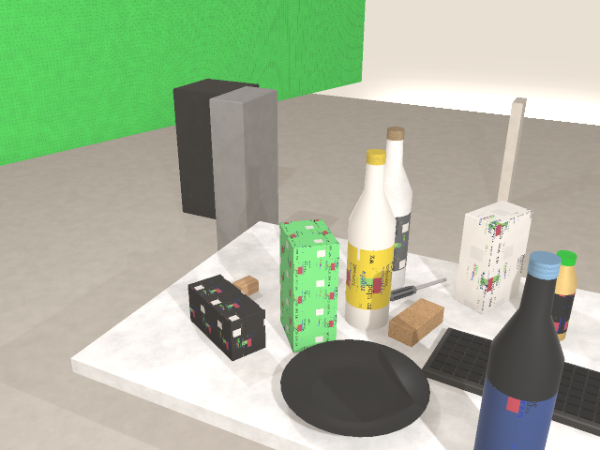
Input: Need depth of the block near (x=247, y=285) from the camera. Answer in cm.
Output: 110.5
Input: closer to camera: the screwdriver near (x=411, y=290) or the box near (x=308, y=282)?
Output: box
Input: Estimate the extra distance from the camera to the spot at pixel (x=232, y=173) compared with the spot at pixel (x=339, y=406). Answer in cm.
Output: 152.7
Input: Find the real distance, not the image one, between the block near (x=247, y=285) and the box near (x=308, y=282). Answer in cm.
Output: 22.2
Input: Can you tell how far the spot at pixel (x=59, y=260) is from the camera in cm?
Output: 265.3
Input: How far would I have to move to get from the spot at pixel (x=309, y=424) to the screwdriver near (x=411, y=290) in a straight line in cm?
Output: 38.4
